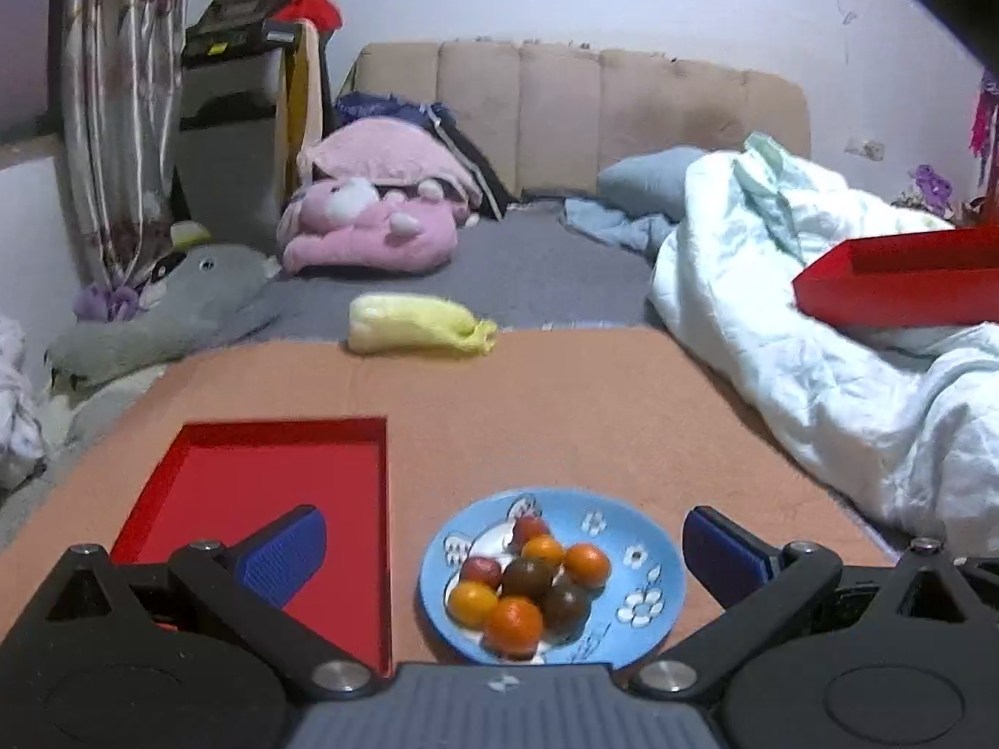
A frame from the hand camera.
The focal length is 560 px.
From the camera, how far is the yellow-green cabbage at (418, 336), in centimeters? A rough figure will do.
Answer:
The camera is 77 cm from the yellow-green cabbage at (418, 336).
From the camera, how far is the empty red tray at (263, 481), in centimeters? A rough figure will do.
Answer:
The camera is 52 cm from the empty red tray at (263, 481).
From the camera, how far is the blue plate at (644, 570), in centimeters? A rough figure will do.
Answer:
The camera is 42 cm from the blue plate at (644, 570).
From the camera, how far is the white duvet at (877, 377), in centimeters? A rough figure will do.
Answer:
The camera is 52 cm from the white duvet at (877, 377).
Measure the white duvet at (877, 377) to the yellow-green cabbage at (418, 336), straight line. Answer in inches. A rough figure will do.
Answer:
Straight line: 23 in.
